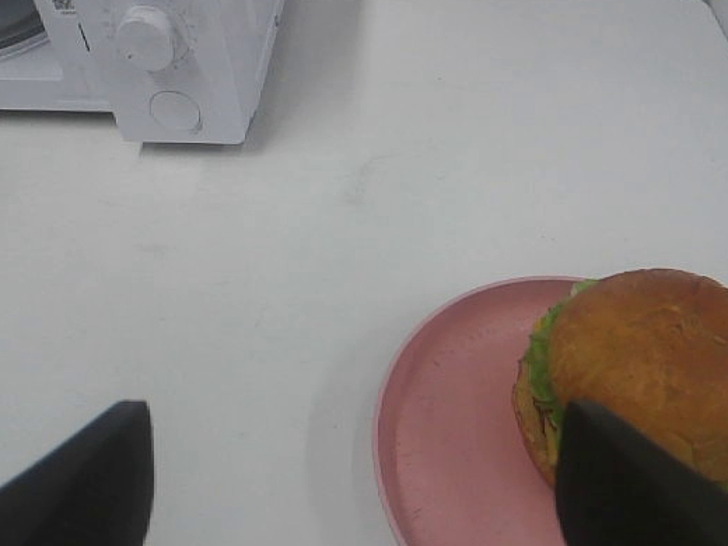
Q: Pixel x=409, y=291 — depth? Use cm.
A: 45.0 cm
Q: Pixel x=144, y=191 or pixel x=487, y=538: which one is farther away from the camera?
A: Pixel x=144, y=191
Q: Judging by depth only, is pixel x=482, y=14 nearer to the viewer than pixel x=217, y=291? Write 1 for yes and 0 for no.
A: 0
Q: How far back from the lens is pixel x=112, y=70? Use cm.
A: 47.6 cm
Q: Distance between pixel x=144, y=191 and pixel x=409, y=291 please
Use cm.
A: 21.3 cm
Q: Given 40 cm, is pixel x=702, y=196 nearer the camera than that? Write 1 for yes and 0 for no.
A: 0
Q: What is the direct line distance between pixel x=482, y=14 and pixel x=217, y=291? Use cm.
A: 38.5 cm
